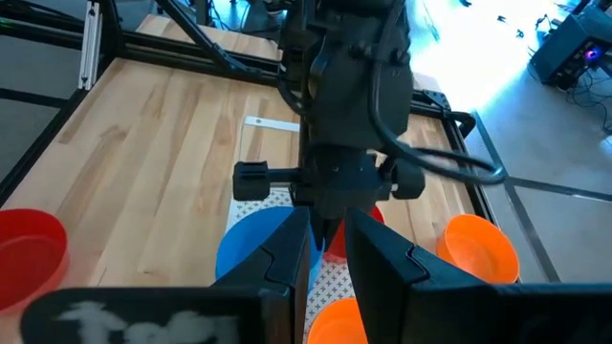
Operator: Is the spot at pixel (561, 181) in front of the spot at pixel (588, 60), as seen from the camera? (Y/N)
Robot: Y
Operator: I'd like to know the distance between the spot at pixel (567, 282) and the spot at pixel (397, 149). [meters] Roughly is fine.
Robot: About 2.0 meters.
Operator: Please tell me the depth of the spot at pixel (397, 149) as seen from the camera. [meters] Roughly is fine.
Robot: Somewhere near 0.2 meters.
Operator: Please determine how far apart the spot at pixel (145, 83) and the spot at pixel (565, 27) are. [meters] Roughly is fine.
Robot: My estimate is 3.7 meters.
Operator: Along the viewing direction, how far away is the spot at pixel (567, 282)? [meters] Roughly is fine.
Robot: Roughly 1.6 meters.
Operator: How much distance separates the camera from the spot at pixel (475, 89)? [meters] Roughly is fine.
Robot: 2.7 meters from the camera.
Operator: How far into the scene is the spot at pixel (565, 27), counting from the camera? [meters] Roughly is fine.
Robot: I'd say 2.9 meters.
